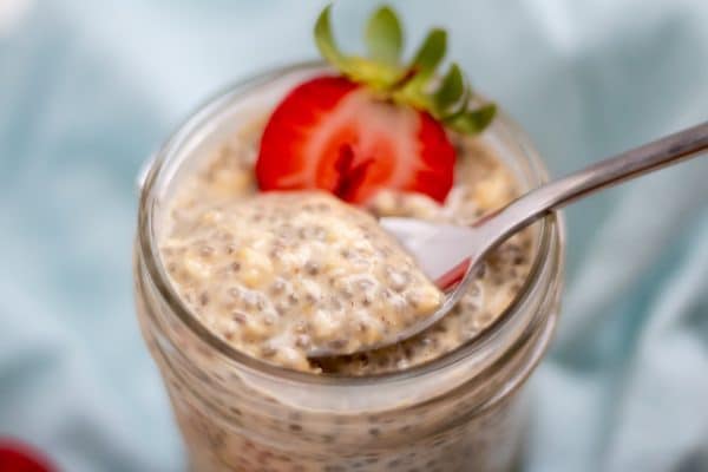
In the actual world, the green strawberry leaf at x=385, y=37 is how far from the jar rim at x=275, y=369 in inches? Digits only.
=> 2.7
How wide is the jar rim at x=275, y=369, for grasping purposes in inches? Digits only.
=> 2.5
